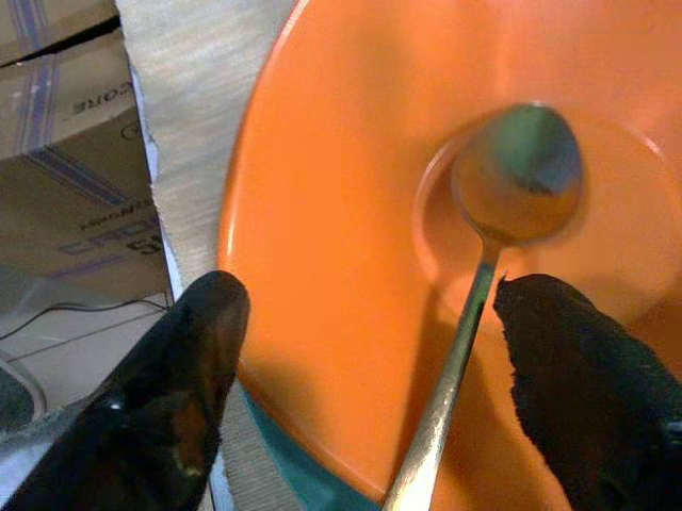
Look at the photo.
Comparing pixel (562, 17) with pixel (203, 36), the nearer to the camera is pixel (562, 17).
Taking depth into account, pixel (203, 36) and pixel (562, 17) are 16.9cm apart.
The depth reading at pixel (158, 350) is 7.0cm.
